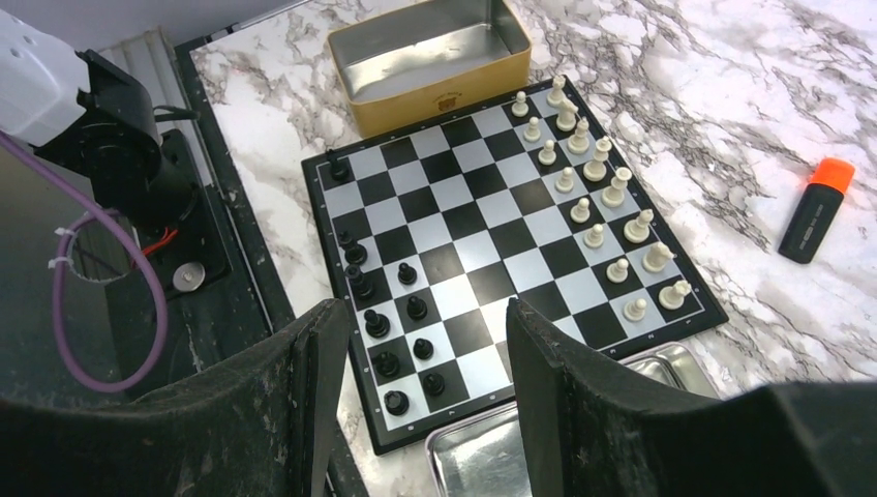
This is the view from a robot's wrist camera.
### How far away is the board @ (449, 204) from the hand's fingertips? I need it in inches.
Approximately 10.3 in.

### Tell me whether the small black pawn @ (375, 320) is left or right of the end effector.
Left.

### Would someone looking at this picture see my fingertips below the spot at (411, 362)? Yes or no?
No.

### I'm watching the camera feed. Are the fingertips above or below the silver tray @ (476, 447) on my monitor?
Above.

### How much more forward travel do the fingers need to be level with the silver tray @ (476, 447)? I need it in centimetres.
Approximately 1.8 cm.

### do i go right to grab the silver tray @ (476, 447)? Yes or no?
Yes.

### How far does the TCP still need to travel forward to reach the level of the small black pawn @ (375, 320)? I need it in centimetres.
Approximately 9.8 cm.

